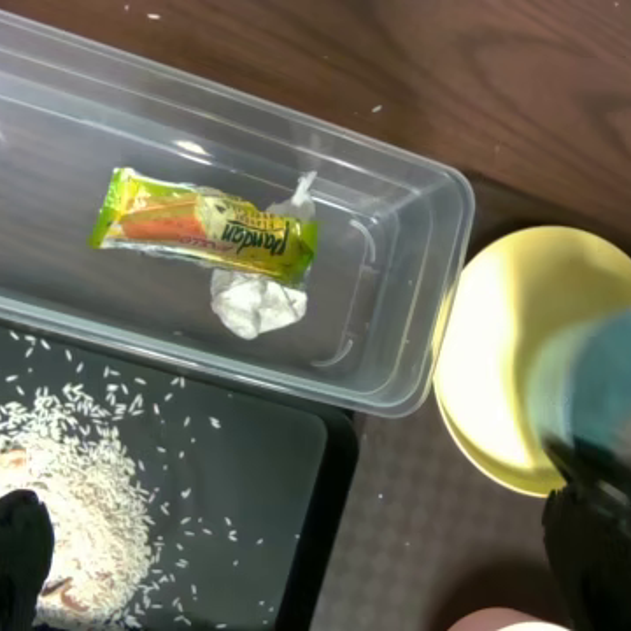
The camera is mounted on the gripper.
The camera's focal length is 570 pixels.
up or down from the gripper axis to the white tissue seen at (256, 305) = down
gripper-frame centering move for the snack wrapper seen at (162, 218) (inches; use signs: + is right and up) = [-3.1, -1.0]
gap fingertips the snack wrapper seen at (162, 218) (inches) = 10.7
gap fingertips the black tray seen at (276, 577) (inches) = 12.2
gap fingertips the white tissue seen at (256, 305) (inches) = 9.8
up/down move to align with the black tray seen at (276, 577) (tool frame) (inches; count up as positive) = -9.7
